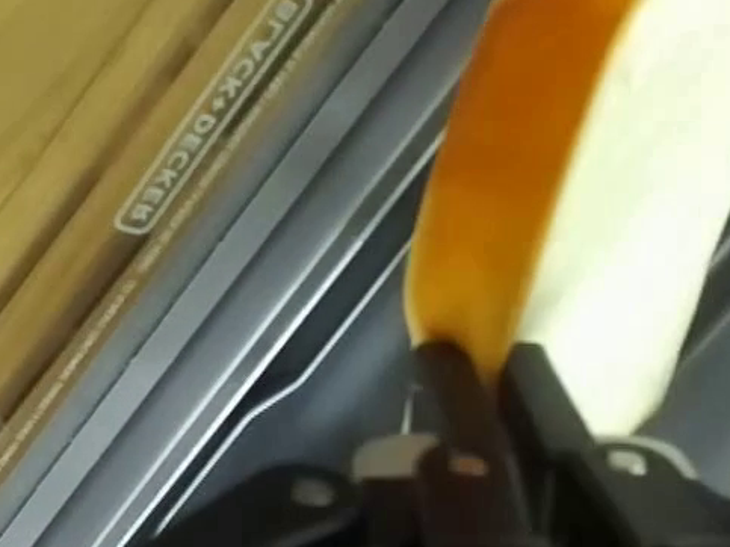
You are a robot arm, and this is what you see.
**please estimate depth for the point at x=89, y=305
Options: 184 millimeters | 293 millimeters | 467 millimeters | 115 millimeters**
293 millimeters

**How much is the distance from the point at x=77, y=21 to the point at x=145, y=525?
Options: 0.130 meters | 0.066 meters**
0.130 meters

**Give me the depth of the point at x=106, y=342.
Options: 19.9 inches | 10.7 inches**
10.7 inches

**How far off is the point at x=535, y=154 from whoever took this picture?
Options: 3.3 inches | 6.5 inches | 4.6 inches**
6.5 inches

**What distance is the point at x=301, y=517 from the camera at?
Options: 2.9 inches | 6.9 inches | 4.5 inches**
4.5 inches

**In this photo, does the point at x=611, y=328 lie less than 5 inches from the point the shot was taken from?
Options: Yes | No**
No

